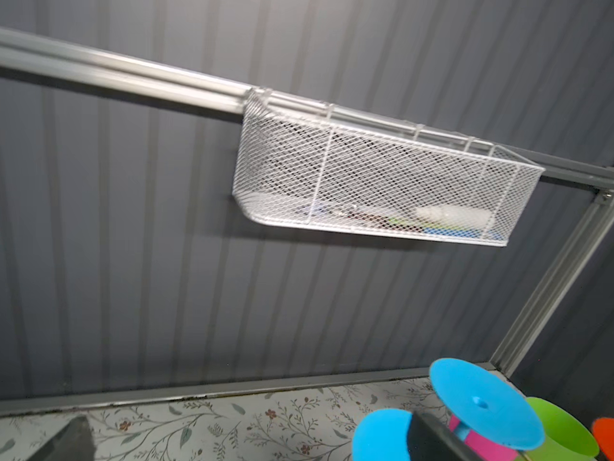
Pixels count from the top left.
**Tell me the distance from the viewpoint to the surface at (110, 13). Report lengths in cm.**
31.7cm.

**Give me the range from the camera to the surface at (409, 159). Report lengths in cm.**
Depth: 40.8cm.

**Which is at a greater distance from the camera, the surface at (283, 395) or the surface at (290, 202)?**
The farther one is the surface at (283, 395).

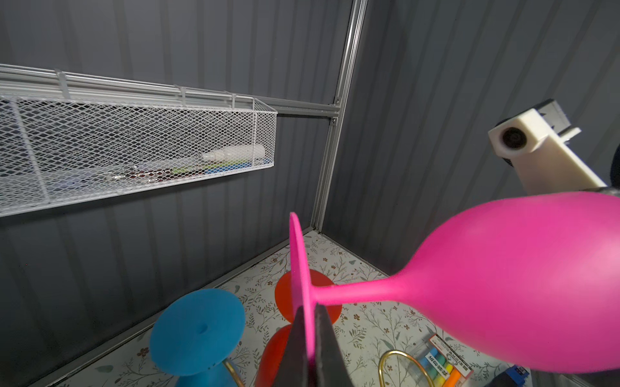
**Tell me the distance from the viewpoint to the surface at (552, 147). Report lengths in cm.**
17.9cm.

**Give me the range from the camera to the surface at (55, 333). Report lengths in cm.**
Depth: 38.7cm.

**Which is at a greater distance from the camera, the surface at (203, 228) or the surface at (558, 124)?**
The farther one is the surface at (203, 228).

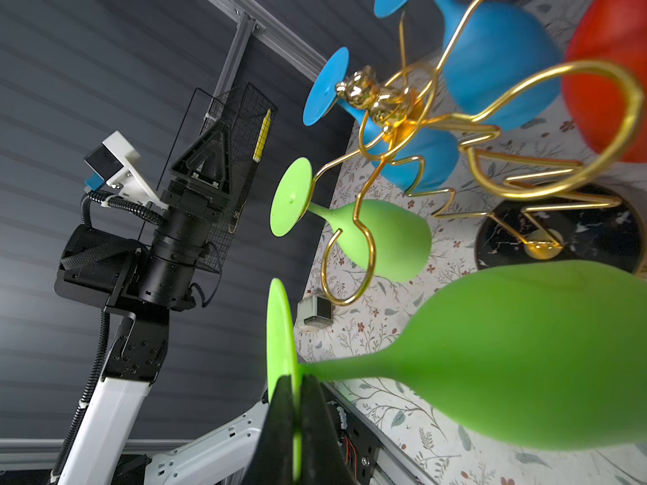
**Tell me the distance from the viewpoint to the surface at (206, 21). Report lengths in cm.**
63.1cm.

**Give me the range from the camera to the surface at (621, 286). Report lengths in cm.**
Depth: 11.7cm.

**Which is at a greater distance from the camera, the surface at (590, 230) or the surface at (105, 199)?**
The farther one is the surface at (590, 230).

